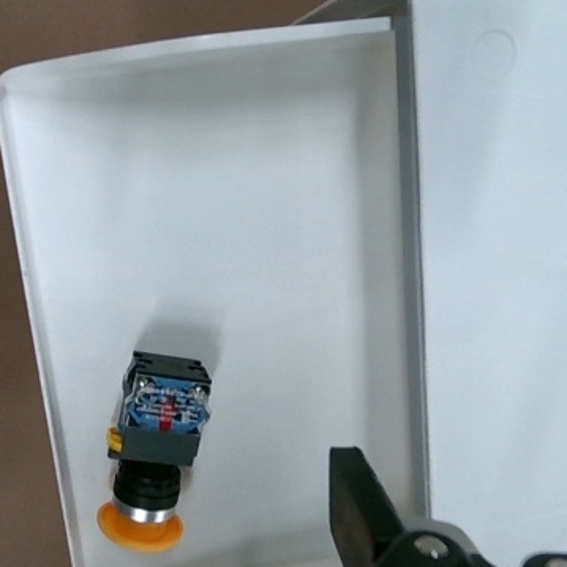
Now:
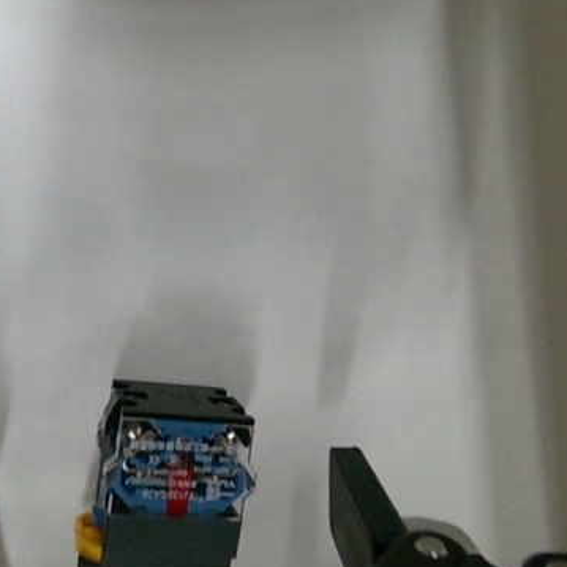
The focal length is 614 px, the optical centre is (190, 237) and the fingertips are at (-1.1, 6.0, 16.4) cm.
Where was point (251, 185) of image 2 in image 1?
[226, 238]
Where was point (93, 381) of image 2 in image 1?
[122, 350]
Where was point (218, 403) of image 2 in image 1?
[194, 369]
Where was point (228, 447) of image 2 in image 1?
[195, 395]
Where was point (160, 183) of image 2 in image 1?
[170, 237]
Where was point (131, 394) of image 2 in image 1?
[143, 360]
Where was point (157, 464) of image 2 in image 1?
[155, 401]
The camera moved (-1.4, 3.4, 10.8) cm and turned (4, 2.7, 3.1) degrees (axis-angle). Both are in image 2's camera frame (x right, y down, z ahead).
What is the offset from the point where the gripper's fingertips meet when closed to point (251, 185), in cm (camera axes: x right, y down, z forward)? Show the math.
Match in image 1: (226, 238)
Lens distortion: small
Without the rotation = (226, 238) rotated by (-4, -2.7, -3.1) degrees = (198, 280)
Parallax in y = 280 - 185 = 95 px
Pixels from centre = 280 - 237 = 43 px
Depth = (focal length · move down - pixels from centre · move ahead) / parallax = (614 · 3.4 - 43 · 10.8) / 95 = (2087.6 - 464.4) / 95 = 1623.2 / 95 = 17.1 cm
Right of the camera = (x - centre x) · depth / focal length = (251 - 190) · 17.1 / 614 = 1.7 cm
Down from the camera = (y - centre y) · depth / focal length = (185 - 237) · 17.1 / 614 = -1.4 cm
From the fingertips = (right, down, depth) - fingertips = (1.7, -1.4, 17.1) - (-1.1, 6.0, 16.4) = (2.8, -7.4, 0.7) cm
Would the fingertips close on that exact spot? no
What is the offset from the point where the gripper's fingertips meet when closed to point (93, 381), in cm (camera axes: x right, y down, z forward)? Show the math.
Match in image 1: (122, 350)
Lens distortion: small
Without the rotation = (122, 350) rotated by (-4, -2.7, -3.1) degrees = (99, 400)
Parallax in y = 400 - 381 = 19 px
Pixels from centre = 400 - 237 = 163 px
Depth = (focal length · move down - pixels from centre · move ahead) / parallax = (614 · 3.4 - 163 · 10.8) / 19 = (2087.6 - 1760.4) / 19 = 327.2 / 19 = 17.2 cm
Right of the camera = (x - centre x) · depth / focal length = (93 - 190) · 17.2 / 614 = -2.7 cm
Down from the camera = (y - centre y) · depth / focal length = (381 - 237) · 17.2 / 614 = 4.0 cm
From the fingertips = (right, down, depth) - fingertips = (-2.7, 4.0, 17.2) - (-1.1, 6.0, 16.4) = (-1.6, -2.0, 0.8) cm
Would the fingertips close on that exact spot? maybe
